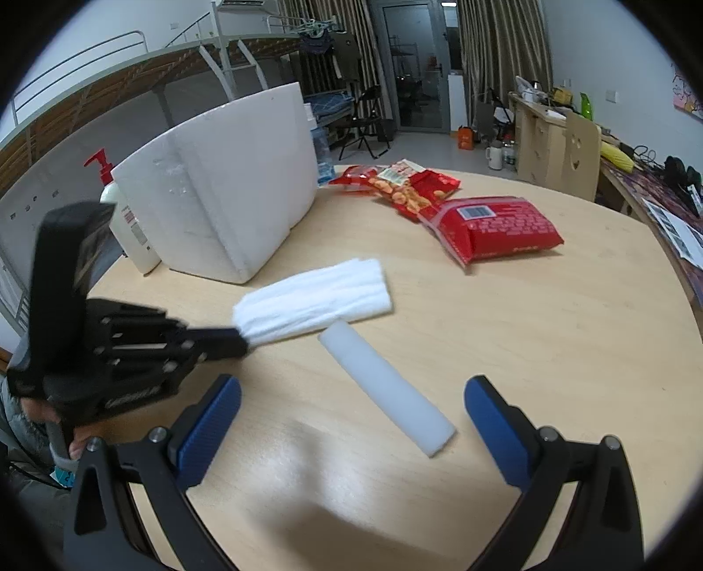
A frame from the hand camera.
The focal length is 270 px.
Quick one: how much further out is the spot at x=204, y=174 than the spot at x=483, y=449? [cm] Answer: 4.5
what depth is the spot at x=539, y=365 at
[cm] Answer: 14.5
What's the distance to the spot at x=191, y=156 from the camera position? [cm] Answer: 15.0
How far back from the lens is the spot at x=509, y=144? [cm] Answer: 184.0
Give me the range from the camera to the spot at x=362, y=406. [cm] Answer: 15.2
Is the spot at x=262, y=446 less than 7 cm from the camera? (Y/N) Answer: N
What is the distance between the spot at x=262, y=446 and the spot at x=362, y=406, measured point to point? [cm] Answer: 6.7
